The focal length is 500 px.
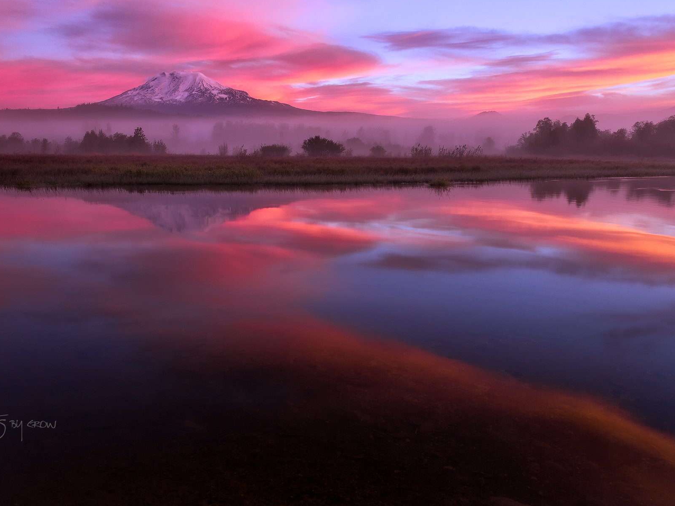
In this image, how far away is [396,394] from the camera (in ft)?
14.3

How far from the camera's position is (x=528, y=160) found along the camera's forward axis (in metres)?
56.4

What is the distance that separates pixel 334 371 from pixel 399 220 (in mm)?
10404

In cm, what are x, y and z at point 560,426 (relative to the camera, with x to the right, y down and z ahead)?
(173, 135, 400)

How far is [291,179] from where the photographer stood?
95.5 feet

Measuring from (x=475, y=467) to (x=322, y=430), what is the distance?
3.59 feet

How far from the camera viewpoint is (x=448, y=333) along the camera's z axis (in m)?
5.86

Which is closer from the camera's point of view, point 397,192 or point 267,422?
point 267,422

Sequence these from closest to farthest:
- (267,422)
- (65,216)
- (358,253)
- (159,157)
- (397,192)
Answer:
1. (267,422)
2. (358,253)
3. (65,216)
4. (397,192)
5. (159,157)

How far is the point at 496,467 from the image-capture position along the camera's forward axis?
3.43 m

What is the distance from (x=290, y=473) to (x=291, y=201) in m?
16.9

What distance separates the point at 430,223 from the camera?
14.2m

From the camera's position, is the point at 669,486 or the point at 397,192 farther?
the point at 397,192

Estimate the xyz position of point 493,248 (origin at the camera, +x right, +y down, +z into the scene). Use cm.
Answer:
(329, -10, 1078)

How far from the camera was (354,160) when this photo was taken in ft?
153

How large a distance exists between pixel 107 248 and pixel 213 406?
284 inches

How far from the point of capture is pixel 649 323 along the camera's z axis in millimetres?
6384

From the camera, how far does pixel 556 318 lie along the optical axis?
6.47 meters

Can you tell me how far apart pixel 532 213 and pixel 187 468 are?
1598 cm

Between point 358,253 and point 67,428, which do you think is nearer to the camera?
point 67,428

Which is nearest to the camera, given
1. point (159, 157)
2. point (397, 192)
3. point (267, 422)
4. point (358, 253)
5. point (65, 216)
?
point (267, 422)

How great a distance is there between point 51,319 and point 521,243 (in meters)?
9.36

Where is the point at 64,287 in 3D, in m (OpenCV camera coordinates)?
(-4.06, 0.51, 7.28)
